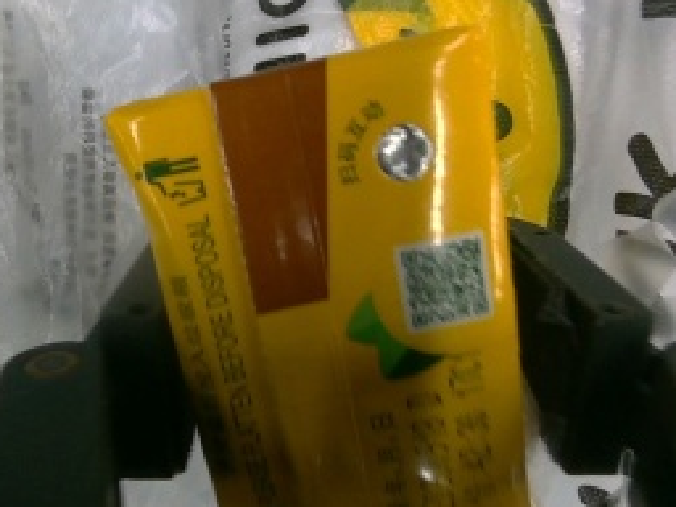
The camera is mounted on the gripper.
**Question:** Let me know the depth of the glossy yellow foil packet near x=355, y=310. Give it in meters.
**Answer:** 0.067 m

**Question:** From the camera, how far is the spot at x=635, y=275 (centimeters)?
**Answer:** 15.1 cm

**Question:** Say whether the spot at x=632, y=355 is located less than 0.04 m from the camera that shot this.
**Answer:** No

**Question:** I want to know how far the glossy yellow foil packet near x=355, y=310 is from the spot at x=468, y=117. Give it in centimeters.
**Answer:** 2.6 cm

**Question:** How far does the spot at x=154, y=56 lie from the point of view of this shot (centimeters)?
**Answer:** 15.3 cm

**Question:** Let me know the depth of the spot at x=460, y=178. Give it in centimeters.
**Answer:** 6.6 cm

